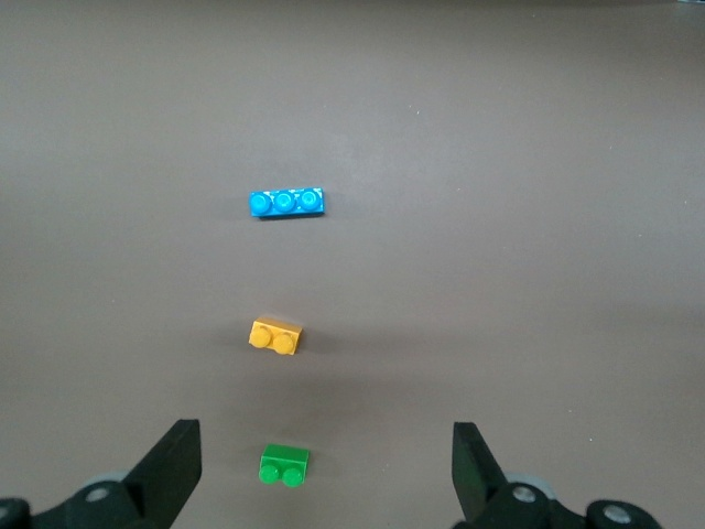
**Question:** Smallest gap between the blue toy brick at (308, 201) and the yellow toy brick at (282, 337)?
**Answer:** 13.8 cm

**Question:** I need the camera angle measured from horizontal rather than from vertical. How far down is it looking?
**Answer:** 86°

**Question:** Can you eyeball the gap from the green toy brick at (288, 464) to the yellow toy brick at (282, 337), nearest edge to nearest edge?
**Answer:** 14.7 cm

